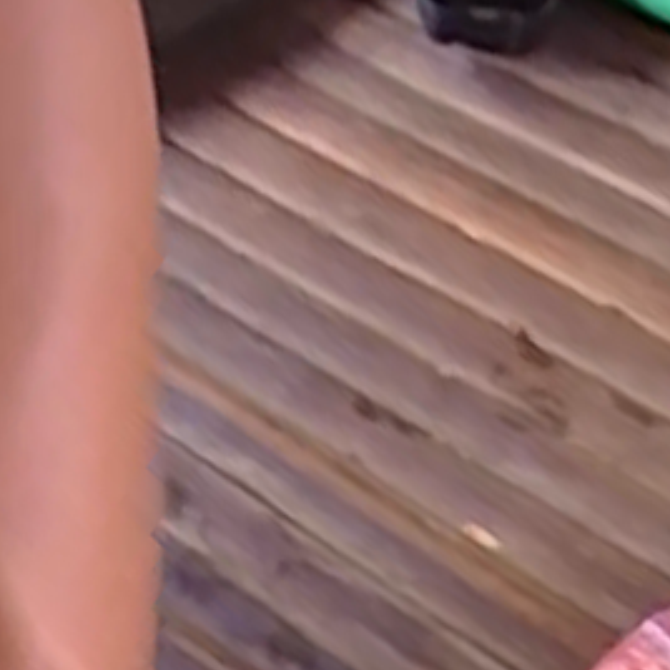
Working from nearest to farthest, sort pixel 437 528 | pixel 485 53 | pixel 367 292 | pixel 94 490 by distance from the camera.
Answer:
pixel 94 490 < pixel 437 528 < pixel 367 292 < pixel 485 53

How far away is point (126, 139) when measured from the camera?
12.16 inches

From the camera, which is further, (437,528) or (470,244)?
(470,244)

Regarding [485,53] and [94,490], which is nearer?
[94,490]

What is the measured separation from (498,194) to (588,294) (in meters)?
0.058

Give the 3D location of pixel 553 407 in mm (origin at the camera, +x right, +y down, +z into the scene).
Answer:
(72, 24, 594)

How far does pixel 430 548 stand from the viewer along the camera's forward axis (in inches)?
21.85

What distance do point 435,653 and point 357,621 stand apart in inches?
1.00

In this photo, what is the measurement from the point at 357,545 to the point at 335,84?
22.5 cm

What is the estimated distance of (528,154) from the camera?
67.2 centimetres

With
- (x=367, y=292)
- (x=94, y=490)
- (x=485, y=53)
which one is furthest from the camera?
(x=485, y=53)

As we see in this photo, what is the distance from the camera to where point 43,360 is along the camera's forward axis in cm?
27.7

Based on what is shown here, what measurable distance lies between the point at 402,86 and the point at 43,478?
0.456 metres

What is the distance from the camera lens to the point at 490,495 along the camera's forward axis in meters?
0.568

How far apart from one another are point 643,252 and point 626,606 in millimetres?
151

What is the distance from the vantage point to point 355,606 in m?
0.540

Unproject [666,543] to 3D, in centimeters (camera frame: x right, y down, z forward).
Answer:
(10.3, 6.5, 55.6)

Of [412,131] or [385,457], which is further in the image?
[412,131]

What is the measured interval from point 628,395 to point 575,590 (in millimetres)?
81

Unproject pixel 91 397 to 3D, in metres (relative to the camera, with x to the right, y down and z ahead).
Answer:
(-0.038, 0.010, 0.280)

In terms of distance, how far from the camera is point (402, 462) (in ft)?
1.887

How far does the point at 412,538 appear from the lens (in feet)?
1.828

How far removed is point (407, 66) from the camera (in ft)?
2.315
